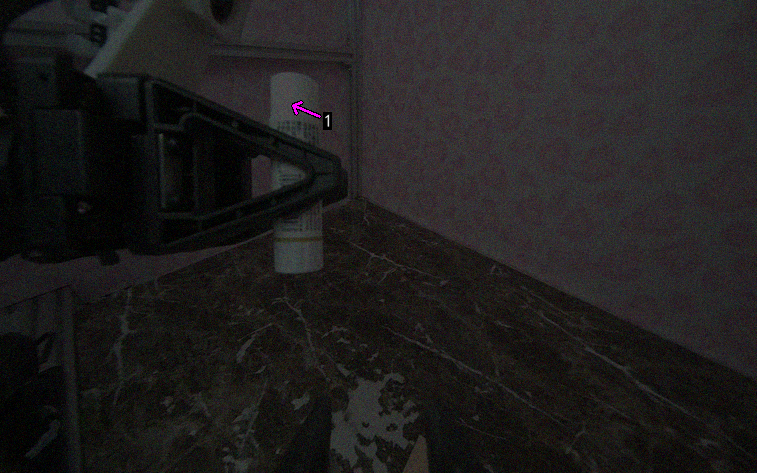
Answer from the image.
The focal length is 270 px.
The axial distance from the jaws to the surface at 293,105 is 0.078 m.
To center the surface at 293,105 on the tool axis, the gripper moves 0.038 m to the left and 0.083 m up.
